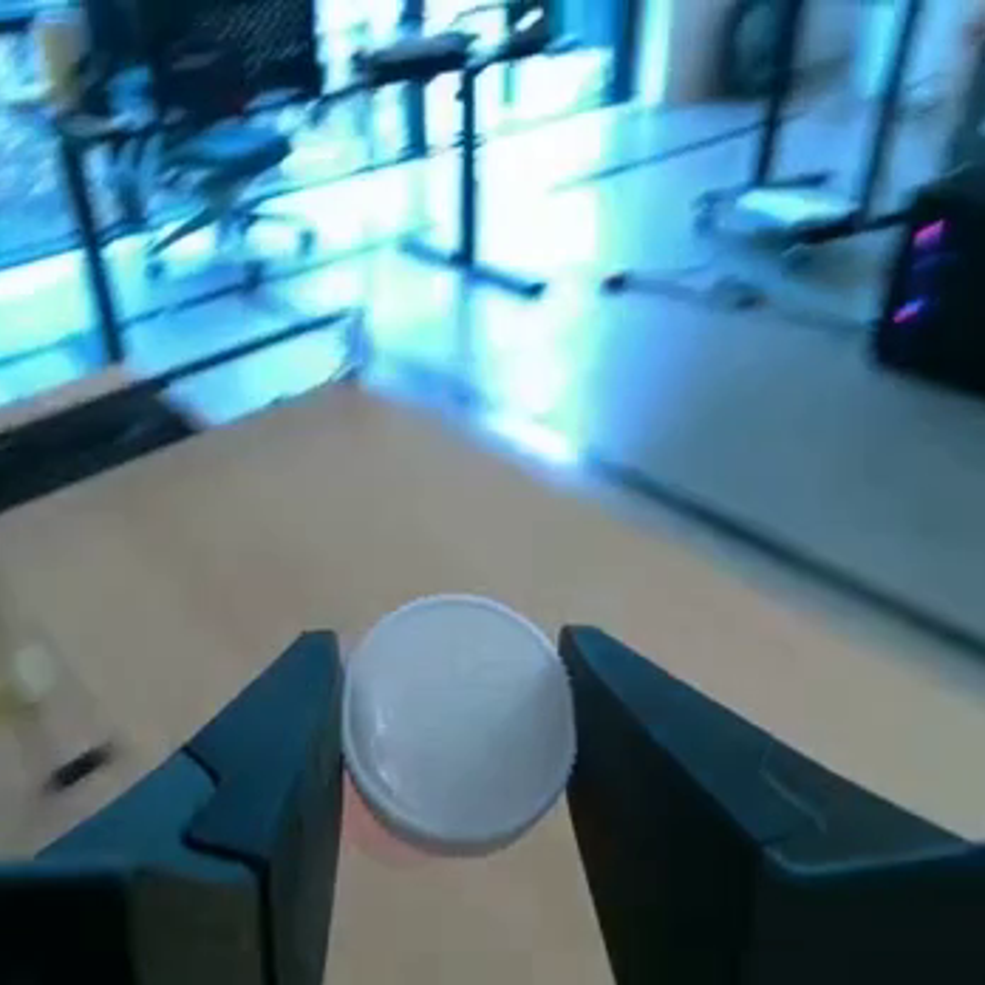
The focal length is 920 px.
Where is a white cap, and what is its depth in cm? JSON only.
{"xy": [459, 734], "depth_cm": 9.5}
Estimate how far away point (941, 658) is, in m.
1.631
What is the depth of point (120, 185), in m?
3.302
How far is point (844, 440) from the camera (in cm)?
226.7
